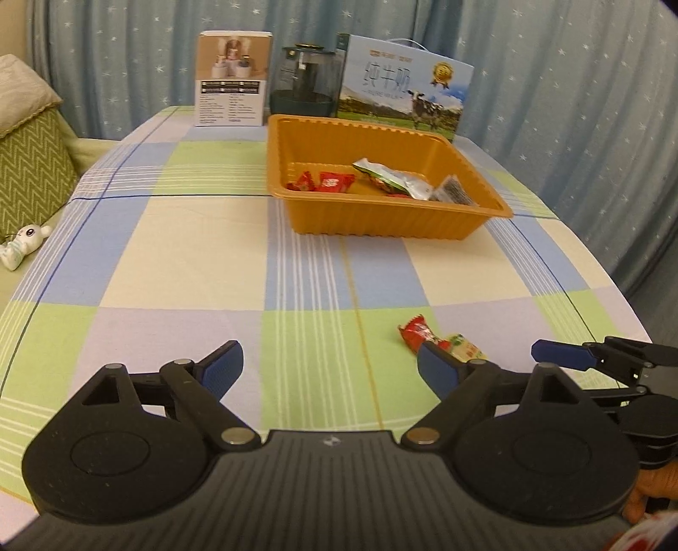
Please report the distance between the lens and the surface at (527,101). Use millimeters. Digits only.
692
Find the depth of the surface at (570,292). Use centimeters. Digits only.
33
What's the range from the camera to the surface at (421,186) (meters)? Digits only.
0.40
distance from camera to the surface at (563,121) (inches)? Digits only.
27
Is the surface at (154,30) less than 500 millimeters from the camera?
No.
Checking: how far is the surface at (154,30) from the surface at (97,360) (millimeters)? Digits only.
1018
